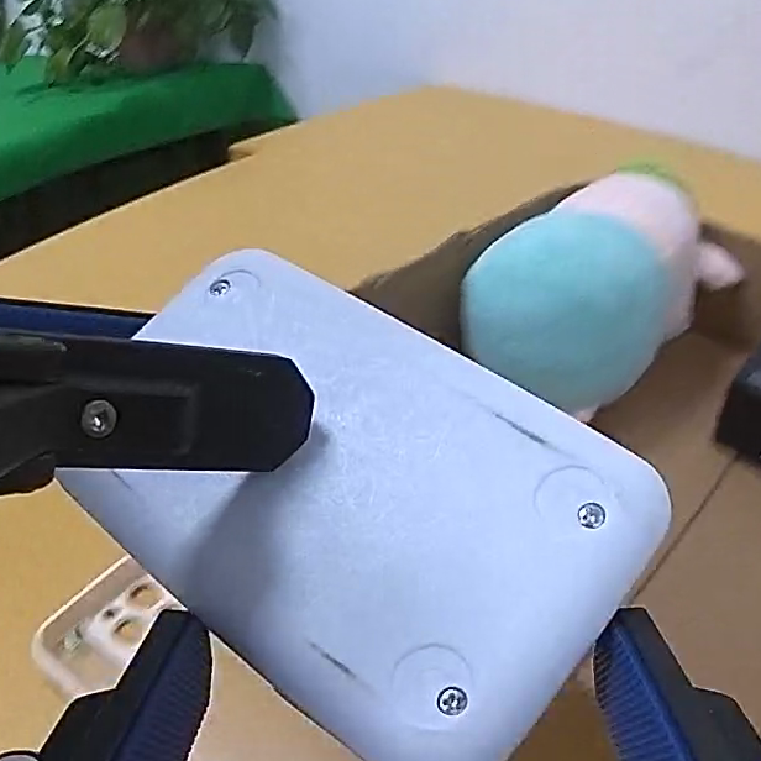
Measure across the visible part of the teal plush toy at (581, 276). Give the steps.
True size ≈ 9.4 cm
Opposite edges: (526, 221), (656, 352)
Size in the image = √((656 - 526)² + (352 - 221)²) = 185 px
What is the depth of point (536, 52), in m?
0.950
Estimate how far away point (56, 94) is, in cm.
118.4
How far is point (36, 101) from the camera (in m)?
1.152
